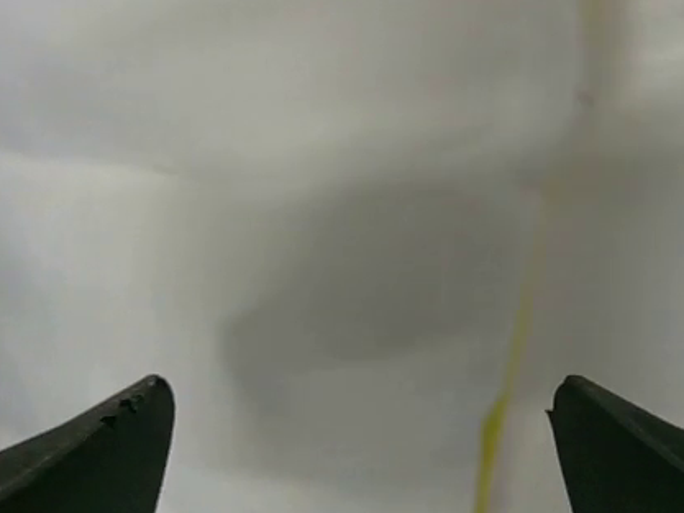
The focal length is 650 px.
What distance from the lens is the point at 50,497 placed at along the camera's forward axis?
91 mm

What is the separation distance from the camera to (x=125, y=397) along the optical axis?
0.127 meters

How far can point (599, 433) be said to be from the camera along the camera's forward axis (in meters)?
0.116

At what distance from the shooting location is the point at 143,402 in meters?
0.129

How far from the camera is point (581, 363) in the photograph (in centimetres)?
22.4

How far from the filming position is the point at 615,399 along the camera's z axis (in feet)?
0.393

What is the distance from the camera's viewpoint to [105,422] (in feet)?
0.368

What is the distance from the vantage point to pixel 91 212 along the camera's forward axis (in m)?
0.232
